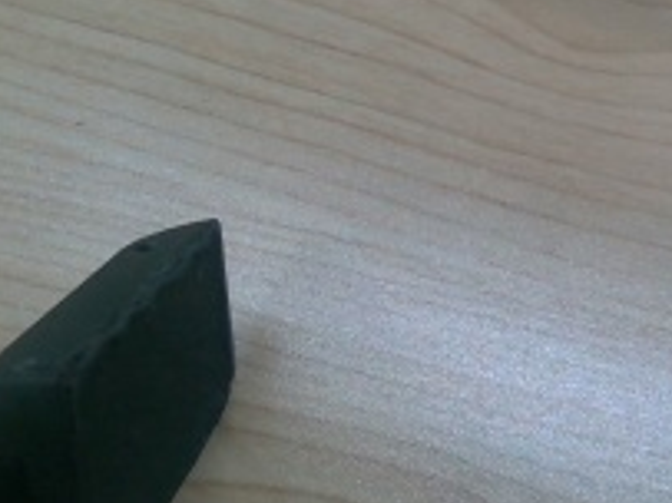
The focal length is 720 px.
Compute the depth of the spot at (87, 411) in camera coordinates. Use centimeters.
6.5

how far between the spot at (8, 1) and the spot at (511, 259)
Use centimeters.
10.9

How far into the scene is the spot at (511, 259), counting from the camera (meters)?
0.107

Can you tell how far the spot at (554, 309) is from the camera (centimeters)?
10.3

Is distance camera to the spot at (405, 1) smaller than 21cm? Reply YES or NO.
YES

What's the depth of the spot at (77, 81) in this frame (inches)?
5.3

